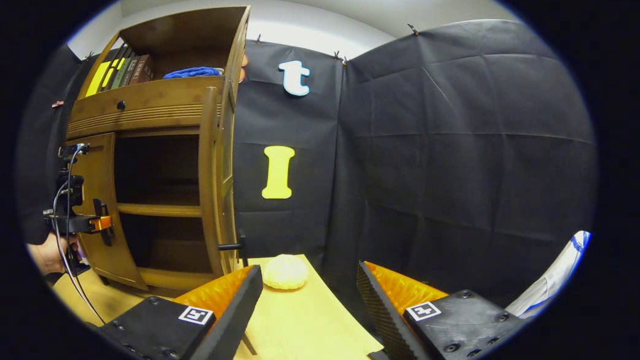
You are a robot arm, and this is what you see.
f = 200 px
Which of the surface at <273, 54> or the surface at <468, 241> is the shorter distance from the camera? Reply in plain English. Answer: The surface at <468, 241>.
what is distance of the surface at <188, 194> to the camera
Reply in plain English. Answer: About 0.584 meters.
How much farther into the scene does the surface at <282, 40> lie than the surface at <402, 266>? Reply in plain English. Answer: About 0.253 meters.
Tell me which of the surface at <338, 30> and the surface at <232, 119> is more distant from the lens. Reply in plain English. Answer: That's the surface at <338, 30>.
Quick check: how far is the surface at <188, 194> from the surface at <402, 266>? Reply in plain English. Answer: ~0.925 meters
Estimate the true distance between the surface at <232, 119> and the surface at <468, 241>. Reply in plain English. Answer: Straight line: 0.991 meters.
